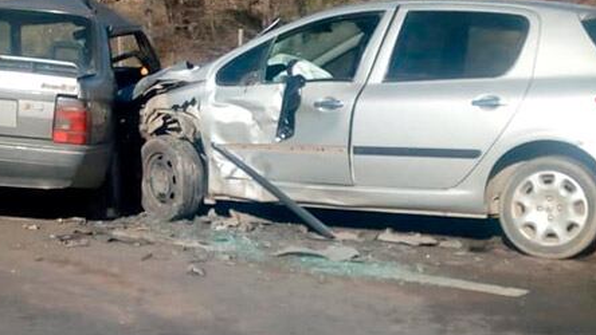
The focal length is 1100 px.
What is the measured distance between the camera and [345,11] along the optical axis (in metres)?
7.86

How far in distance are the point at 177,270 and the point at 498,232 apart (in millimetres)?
2485

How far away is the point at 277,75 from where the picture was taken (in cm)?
799

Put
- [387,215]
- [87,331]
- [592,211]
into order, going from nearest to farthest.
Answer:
1. [87,331]
2. [592,211]
3. [387,215]

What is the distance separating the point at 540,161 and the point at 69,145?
10.3 ft

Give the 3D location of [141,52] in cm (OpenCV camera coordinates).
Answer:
(-142, -104, 991)

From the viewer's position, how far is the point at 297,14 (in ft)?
54.2

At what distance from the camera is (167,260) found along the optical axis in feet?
23.6

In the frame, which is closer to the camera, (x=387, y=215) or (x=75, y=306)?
(x=75, y=306)

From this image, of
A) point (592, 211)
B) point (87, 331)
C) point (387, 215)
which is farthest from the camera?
point (387, 215)

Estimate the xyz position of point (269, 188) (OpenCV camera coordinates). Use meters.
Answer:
(-0.21, 0.15, 7.83)

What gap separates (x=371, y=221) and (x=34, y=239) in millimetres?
2505

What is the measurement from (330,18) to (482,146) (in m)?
1.51

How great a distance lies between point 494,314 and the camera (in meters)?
6.06

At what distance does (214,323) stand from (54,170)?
2215 mm

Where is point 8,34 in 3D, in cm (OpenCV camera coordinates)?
(-233, -108, 877)

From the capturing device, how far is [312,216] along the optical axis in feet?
25.9

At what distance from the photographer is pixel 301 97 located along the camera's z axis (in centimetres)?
772

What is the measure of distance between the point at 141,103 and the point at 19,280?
2.23m

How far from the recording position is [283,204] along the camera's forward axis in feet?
25.8

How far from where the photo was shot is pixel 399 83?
24.5ft

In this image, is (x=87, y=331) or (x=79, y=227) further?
(x=79, y=227)

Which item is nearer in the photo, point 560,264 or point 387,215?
point 560,264
